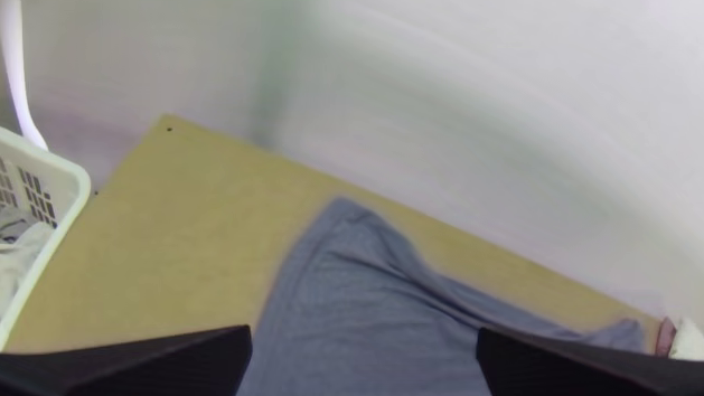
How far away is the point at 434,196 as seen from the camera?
612 mm

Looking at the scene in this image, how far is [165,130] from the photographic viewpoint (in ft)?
1.570

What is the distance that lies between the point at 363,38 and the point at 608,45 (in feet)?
1.016

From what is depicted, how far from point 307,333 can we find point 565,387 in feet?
1.090

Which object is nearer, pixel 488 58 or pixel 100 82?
pixel 488 58

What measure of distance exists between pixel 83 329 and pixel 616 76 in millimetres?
670

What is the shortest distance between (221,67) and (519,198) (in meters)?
0.495

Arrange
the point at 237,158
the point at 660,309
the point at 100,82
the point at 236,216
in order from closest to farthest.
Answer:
1. the point at 236,216
2. the point at 237,158
3. the point at 100,82
4. the point at 660,309

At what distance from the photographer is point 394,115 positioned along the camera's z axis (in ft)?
1.733

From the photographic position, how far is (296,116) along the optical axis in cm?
55.9

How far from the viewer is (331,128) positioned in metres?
0.562

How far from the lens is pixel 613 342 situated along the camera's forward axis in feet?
1.623

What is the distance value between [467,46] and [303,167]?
0.860ft

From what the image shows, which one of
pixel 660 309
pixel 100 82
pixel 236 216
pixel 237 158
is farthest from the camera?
pixel 660 309

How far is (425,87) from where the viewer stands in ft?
1.598

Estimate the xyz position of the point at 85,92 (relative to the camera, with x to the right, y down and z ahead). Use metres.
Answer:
(-0.476, -0.203, 0.557)

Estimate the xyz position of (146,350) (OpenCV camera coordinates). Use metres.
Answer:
(-0.041, 0.029, 0.063)

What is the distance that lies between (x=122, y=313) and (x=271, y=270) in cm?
16.5

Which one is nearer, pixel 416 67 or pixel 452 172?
pixel 416 67

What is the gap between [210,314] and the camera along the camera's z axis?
0.346 m

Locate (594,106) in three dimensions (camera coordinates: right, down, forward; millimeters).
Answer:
(325, -132, 439)

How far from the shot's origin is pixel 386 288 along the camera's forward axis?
43.1cm

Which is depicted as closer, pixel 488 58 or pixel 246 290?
pixel 246 290
